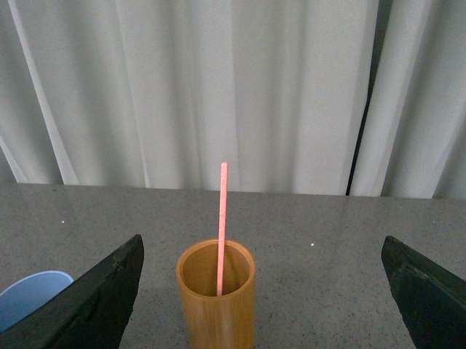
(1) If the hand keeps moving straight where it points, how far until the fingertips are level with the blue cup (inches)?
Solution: roughly 5.1 inches
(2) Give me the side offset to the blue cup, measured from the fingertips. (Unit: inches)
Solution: left: 8.8 inches
